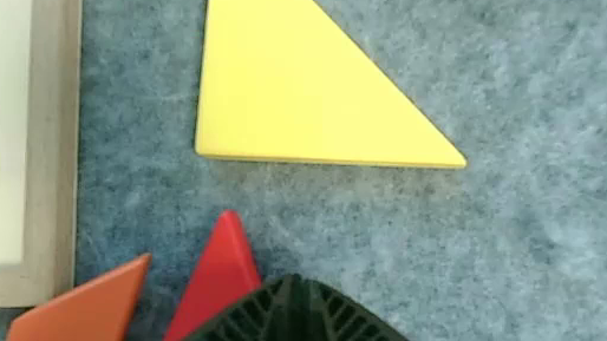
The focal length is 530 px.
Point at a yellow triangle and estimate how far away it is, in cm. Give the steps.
Position in the image: (289, 92)
Edge pixels: (215, 157), (344, 33)
Size in pixels = sqrt((344 - 215)^2 + (157 - 33)^2) = 179 px
Actual size ≈ 4.6 cm
Depth = focal length * actual size / size in pixels = 530 * 4.6 / 179 = 13.6 cm
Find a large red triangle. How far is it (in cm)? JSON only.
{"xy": [226, 275], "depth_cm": 12.9}
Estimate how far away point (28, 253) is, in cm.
13.8
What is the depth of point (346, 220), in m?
0.138
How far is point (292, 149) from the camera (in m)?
0.134
